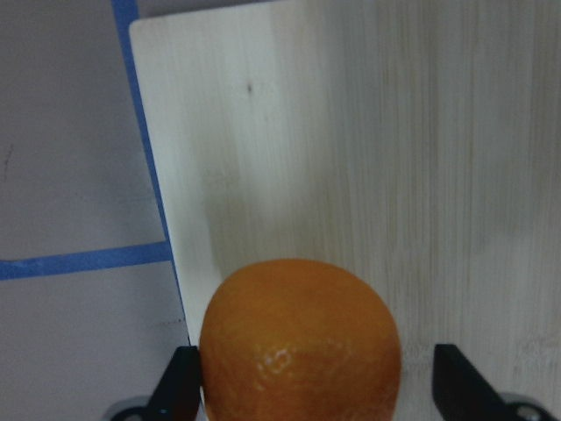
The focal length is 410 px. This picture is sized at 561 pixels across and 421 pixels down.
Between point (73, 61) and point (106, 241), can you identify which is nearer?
point (73, 61)

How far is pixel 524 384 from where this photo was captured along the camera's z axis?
19.1 cm

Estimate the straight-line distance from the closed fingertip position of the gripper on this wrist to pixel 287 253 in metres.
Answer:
0.043

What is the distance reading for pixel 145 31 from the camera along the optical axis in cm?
15.3

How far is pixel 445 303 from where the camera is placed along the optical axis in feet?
0.588

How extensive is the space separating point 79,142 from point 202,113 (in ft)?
0.202

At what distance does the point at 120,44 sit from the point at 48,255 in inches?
4.13

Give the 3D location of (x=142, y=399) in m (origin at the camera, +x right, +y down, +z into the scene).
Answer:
(-0.075, 0.100, 0.217)

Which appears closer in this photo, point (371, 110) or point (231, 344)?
point (231, 344)

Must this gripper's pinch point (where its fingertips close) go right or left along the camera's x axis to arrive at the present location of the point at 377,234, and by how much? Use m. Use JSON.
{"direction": "right", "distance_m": 0.027}

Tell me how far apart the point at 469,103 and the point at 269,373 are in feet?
0.399

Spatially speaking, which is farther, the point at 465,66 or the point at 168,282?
the point at 168,282

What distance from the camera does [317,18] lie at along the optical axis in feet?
0.484

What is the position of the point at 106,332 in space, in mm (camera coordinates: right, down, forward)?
(-90, 61, 206)

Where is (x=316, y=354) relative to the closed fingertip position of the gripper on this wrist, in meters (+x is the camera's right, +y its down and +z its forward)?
(-0.002, -0.013, -0.034)

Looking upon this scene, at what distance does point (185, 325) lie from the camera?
7.99 inches

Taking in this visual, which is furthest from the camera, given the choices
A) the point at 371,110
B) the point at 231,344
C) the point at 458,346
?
the point at 458,346

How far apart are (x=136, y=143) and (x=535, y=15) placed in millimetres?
163

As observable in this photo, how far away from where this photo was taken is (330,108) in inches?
6.16

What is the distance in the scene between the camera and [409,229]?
0.170m

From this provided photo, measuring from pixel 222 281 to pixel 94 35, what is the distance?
0.115 m

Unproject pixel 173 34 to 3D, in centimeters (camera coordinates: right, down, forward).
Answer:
(-4.1, -6.6, 15.1)

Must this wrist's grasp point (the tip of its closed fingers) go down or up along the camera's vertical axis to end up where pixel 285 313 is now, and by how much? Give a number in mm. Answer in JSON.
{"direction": "up", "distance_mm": 24}

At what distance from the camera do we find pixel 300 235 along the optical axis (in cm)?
17.2

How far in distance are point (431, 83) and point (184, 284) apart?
0.433 ft

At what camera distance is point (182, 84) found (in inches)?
6.15

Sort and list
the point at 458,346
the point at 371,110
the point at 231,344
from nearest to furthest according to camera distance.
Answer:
the point at 231,344, the point at 371,110, the point at 458,346
